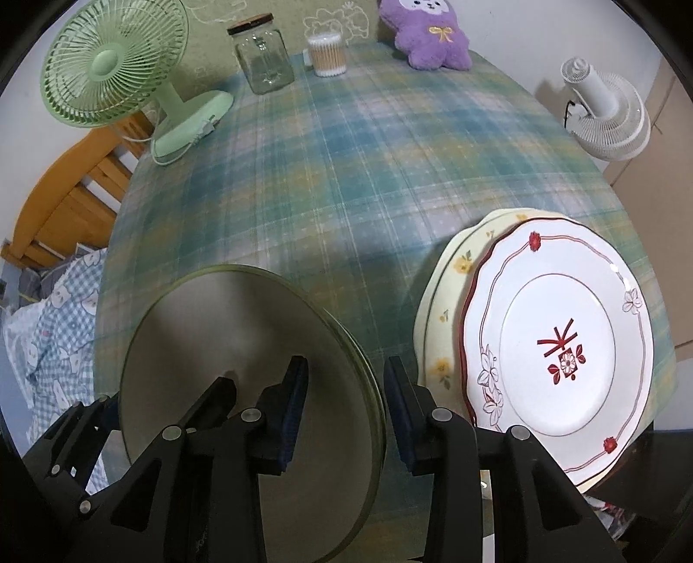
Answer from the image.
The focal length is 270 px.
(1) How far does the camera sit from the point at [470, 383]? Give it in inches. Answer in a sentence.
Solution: The point at [470, 383] is at a depth of 4.7 inches.
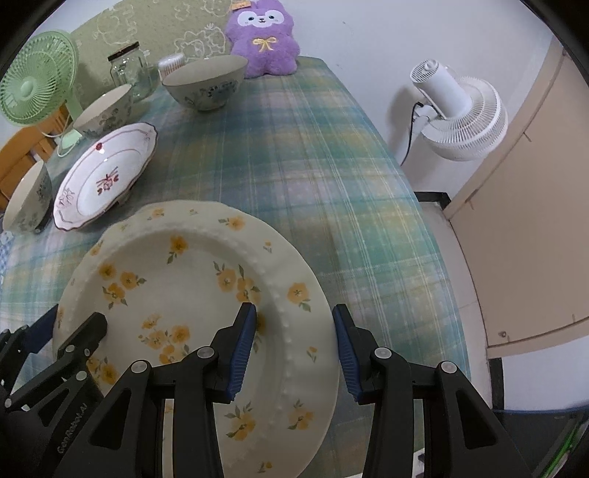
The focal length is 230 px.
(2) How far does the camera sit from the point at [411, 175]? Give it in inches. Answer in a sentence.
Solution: The point at [411, 175] is at a depth of 36.7 inches.
